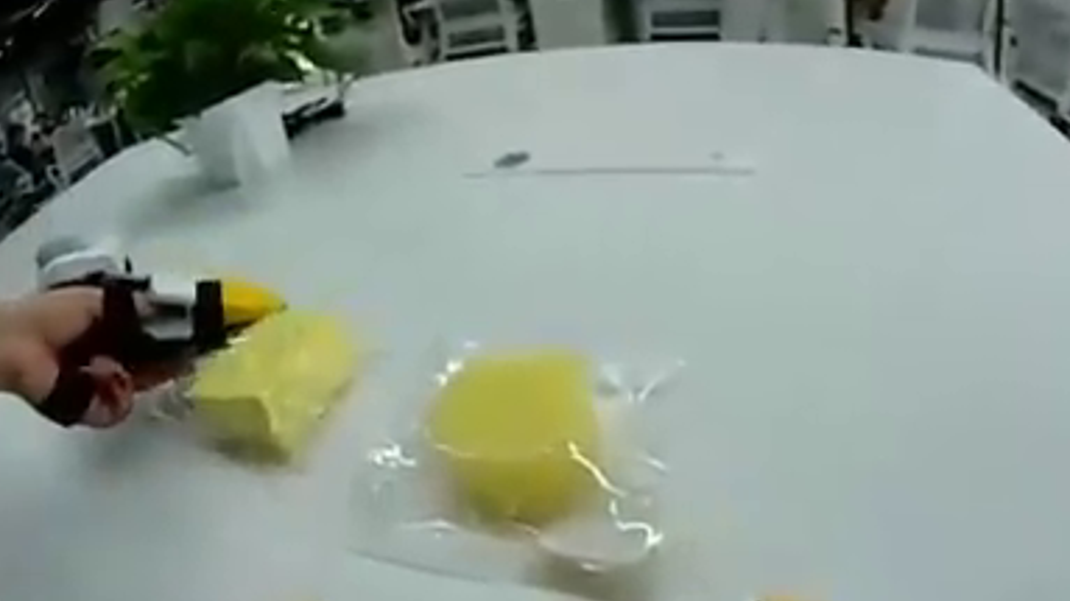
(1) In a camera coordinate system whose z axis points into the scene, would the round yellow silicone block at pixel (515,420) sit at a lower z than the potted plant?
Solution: Yes
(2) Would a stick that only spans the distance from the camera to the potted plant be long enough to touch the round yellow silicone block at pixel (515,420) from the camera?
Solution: Yes
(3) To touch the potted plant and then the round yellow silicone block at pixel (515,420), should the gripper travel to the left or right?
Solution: Right
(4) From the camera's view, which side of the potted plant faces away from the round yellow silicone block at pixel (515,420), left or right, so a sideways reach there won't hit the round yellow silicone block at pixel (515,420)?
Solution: Left
